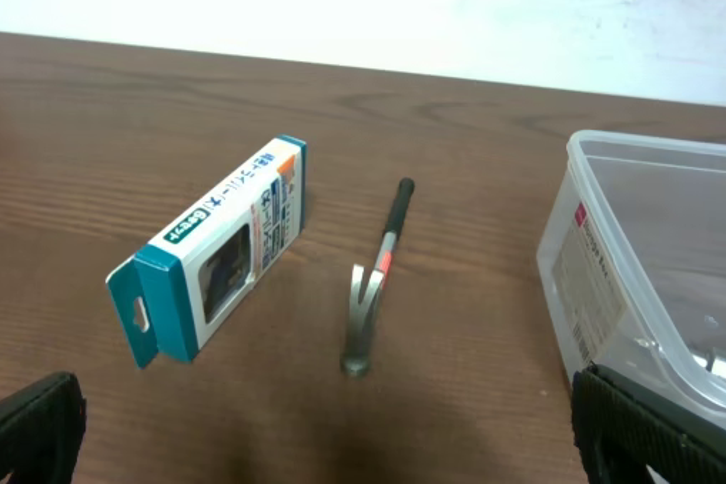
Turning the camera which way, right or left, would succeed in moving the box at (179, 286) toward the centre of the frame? left
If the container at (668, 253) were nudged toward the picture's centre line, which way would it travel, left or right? left
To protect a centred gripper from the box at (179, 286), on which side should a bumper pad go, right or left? left
